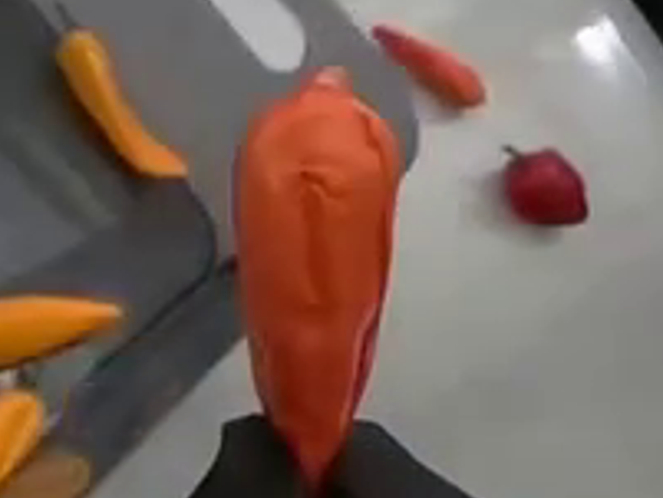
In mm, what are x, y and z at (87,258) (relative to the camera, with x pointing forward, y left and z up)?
(305, 71, -3)

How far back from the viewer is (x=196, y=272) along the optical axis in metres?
0.33

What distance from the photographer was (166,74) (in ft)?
1.07

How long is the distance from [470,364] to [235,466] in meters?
0.31

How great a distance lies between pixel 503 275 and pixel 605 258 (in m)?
0.07

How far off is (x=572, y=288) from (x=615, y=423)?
58mm

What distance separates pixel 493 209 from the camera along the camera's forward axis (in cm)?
44.2

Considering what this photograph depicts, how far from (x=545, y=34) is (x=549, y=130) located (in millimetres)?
62

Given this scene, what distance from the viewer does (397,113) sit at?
0.30 m

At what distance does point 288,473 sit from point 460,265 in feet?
1.07

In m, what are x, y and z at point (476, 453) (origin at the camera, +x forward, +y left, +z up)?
(0.373, -0.049, -0.071)

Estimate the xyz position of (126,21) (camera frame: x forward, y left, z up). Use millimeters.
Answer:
(324, 63, 69)

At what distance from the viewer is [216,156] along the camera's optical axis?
33.2cm

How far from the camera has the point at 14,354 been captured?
261 millimetres

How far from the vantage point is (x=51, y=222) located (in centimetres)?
30.4

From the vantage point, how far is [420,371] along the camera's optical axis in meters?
0.37

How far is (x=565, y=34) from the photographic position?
1.786ft
